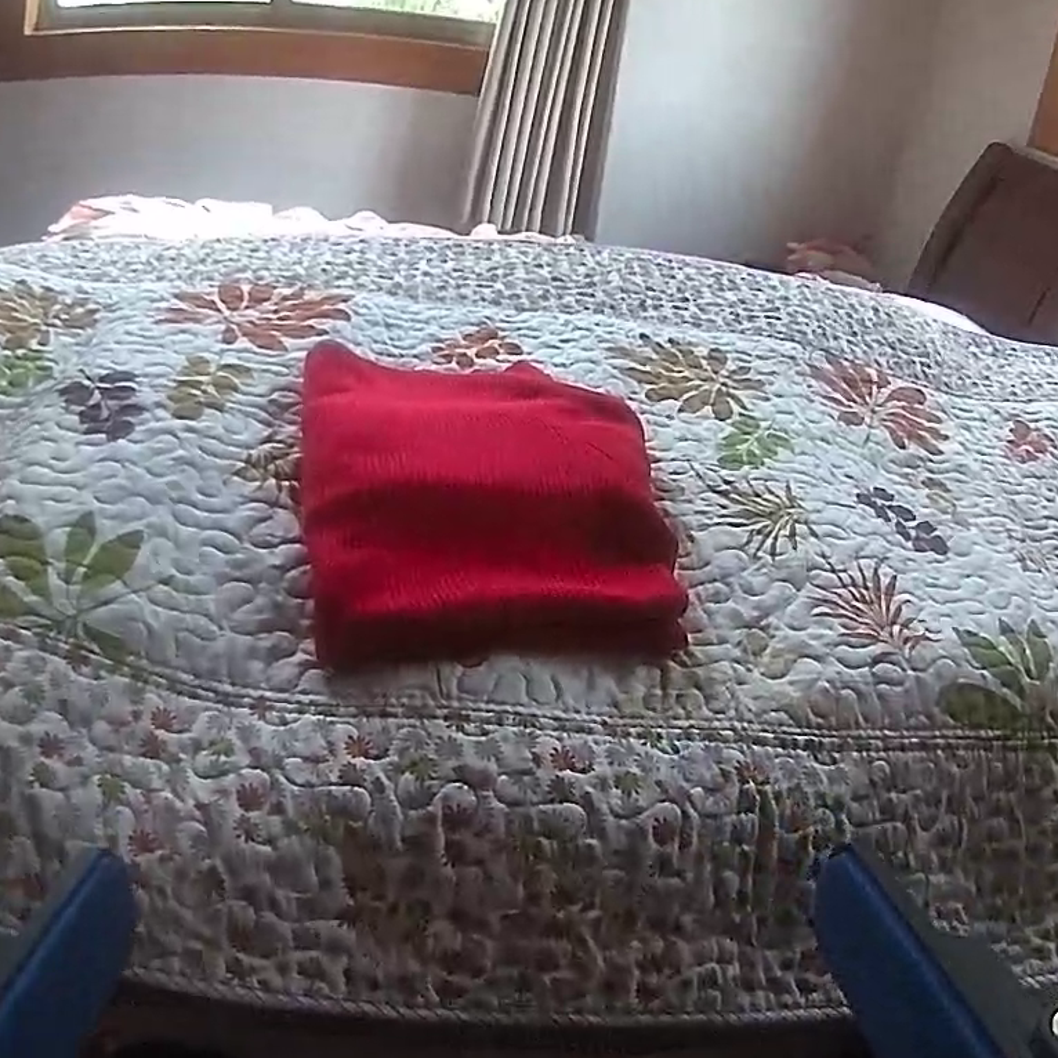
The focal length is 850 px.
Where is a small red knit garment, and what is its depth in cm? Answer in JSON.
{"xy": [471, 513], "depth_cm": 49.5}
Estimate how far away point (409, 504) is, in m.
0.491
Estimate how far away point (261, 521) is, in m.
0.511
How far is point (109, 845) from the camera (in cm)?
35.7
